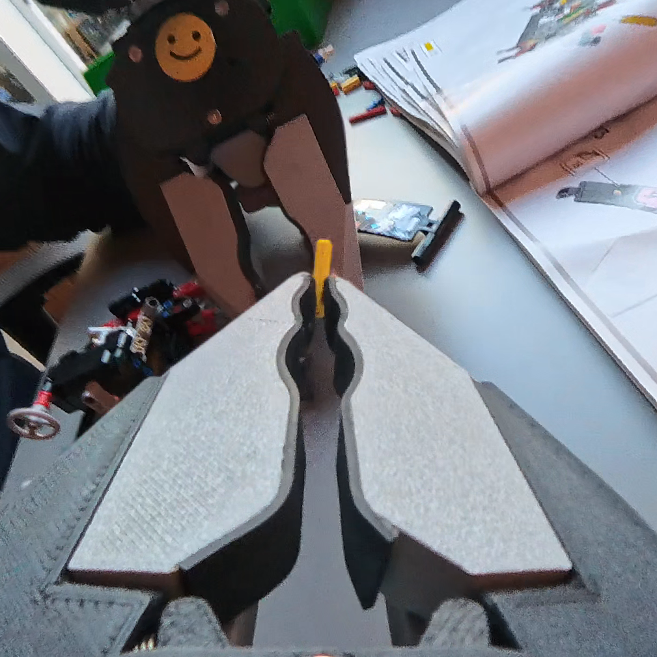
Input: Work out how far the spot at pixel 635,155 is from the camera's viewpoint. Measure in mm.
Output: 228 mm
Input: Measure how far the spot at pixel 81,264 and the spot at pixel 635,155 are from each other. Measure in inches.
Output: 18 in
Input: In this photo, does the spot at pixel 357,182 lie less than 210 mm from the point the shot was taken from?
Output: no
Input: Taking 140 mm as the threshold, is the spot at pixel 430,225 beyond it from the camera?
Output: yes
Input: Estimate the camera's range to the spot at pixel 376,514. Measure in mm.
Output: 71 mm
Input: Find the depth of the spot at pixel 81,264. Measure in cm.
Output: 51 cm
